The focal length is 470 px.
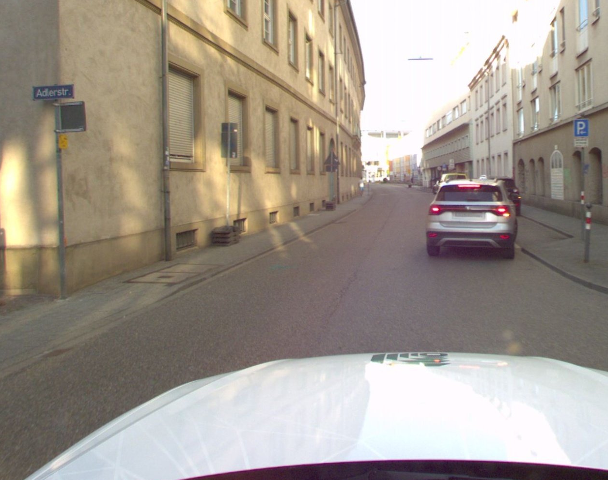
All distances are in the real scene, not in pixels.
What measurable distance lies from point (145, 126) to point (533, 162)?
61.9 feet

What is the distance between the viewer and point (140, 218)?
31.4 ft

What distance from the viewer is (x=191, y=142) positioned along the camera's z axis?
11523mm

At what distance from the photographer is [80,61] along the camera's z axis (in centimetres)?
784

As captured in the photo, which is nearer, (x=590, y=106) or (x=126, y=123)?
(x=126, y=123)

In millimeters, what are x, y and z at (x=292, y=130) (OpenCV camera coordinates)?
(-369, -4473, 19463)

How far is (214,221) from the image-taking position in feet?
40.7

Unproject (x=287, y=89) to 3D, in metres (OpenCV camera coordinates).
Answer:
(-0.56, -5.68, 17.85)

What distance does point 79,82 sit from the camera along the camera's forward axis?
25.4 ft

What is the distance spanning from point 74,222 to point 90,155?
1.05m

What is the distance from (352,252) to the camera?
971 centimetres

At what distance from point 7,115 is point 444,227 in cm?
709

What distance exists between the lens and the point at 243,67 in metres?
13.9

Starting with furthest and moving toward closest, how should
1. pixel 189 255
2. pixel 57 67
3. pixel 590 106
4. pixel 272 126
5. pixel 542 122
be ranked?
pixel 542 122 > pixel 272 126 > pixel 590 106 > pixel 189 255 > pixel 57 67

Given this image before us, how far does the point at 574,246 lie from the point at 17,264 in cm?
968

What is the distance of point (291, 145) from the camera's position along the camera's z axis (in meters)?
19.3

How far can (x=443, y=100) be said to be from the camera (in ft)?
177

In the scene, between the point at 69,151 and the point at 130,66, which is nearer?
the point at 69,151

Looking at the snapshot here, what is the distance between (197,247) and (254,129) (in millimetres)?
4872

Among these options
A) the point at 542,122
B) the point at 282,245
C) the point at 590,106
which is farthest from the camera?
the point at 542,122

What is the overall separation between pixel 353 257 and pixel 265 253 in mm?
2281

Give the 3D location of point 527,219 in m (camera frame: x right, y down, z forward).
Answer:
(7.98, -0.63, 15.65)
